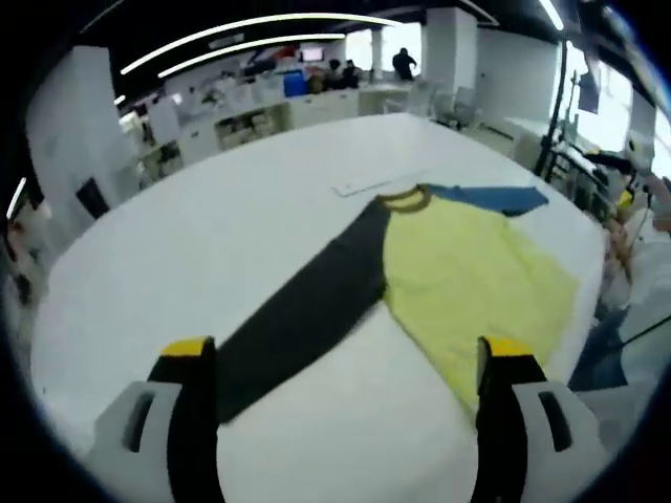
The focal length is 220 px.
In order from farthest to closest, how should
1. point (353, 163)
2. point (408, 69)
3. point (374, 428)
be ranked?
point (408, 69) > point (353, 163) > point (374, 428)

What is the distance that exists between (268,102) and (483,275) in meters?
2.367

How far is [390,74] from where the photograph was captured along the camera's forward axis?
134.89 inches

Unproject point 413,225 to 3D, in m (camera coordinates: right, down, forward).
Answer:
(0.129, -0.036, 0.402)

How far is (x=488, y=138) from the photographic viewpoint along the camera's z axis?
3.206 m

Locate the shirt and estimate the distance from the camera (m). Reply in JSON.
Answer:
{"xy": [461, 278], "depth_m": 0.314}

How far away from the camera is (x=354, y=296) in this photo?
0.302 metres

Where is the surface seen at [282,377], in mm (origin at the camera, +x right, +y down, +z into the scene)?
(-74, 158, 225)

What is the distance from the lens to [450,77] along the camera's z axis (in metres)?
2.855

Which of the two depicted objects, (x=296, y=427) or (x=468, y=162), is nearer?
(x=296, y=427)

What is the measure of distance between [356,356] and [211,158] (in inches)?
35.64

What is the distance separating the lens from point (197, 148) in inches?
64.70

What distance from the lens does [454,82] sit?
2.855 m

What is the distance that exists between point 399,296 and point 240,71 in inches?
281.34

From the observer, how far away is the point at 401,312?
28.1cm

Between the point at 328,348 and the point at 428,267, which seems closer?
the point at 328,348

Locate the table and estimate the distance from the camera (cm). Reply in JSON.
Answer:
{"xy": [189, 241], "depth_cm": 40.4}

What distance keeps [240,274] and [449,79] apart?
4.548 m

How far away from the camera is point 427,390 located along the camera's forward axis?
0.679 ft
